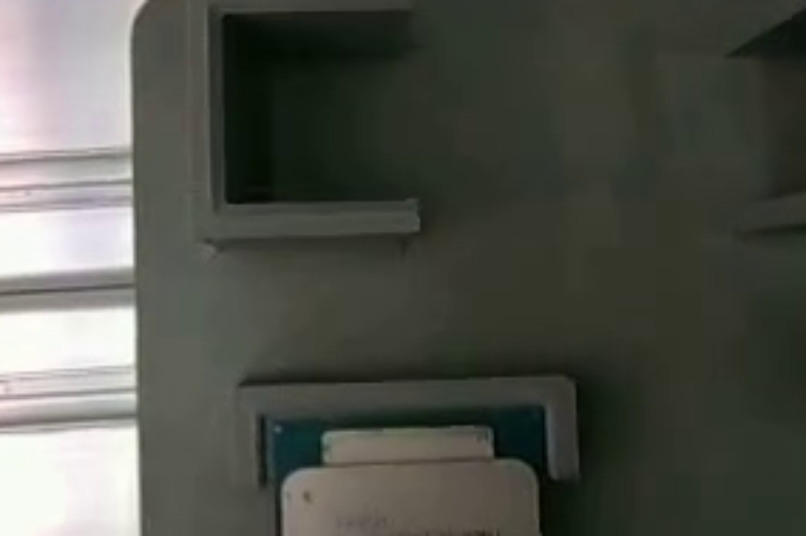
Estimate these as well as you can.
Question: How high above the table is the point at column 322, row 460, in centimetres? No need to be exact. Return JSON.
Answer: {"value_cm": 2}

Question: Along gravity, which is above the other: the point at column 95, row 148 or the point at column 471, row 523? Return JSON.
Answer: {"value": "point at column 471, row 523"}

